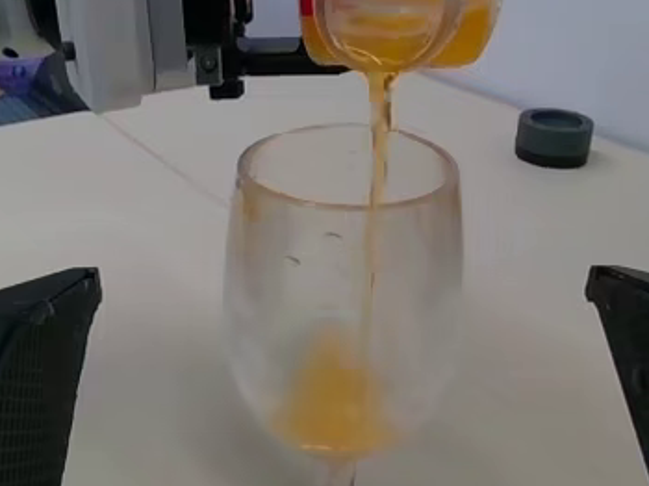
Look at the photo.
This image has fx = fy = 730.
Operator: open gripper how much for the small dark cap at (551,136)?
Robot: 5.8 centimeters
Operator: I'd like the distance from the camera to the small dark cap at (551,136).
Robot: 57.7 centimeters
